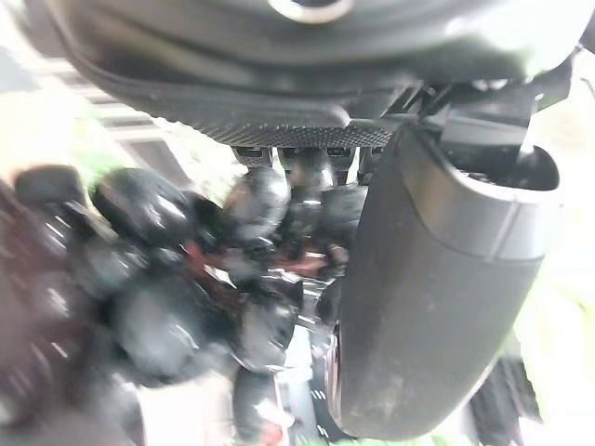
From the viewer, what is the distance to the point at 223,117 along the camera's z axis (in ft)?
0.19

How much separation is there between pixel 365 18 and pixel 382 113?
0.062ft

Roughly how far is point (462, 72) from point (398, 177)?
19 millimetres

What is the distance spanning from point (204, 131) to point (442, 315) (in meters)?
0.07

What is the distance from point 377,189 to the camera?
6.1cm

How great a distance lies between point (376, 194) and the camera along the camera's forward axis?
61 millimetres

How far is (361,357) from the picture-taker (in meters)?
0.07

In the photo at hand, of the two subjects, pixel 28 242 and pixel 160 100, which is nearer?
pixel 160 100

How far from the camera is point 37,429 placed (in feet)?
0.29

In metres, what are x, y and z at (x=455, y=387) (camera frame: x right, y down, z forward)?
(0.032, 0.036, 0.066)

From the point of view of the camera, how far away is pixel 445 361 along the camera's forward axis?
6.1 cm

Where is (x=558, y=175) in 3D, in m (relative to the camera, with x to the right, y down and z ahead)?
(0.043, -0.010, 0.051)

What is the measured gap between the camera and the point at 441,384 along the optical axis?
0.215 ft

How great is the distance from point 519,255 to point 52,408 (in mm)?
137

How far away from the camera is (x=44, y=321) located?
0.09m

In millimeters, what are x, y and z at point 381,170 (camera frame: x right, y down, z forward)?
(14, -13, 60)

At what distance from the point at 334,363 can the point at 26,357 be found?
0.330ft

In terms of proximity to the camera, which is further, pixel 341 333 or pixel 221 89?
pixel 341 333

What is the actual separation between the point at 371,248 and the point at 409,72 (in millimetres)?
34

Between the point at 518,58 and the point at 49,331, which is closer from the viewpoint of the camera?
the point at 518,58

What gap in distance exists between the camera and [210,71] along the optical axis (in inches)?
1.88
